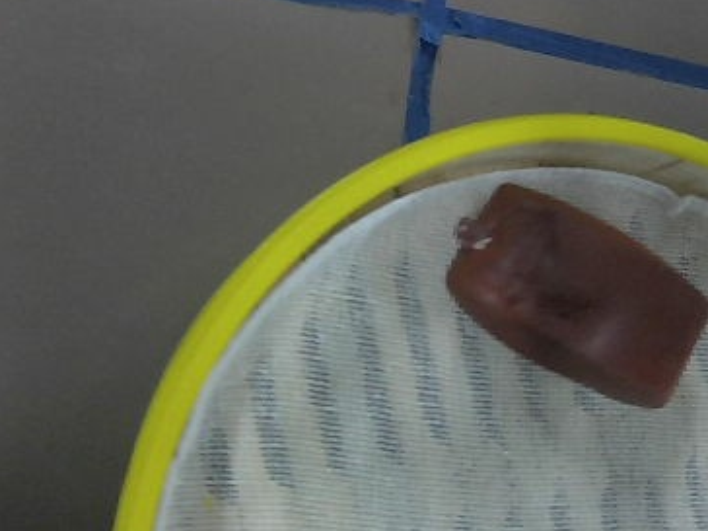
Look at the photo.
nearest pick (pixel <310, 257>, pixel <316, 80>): Pixel <310, 257>.
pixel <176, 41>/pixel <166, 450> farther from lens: Pixel <176, 41>.
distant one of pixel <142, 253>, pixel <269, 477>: Pixel <142, 253>.
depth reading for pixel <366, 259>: 229 mm.
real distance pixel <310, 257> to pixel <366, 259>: 17 mm.
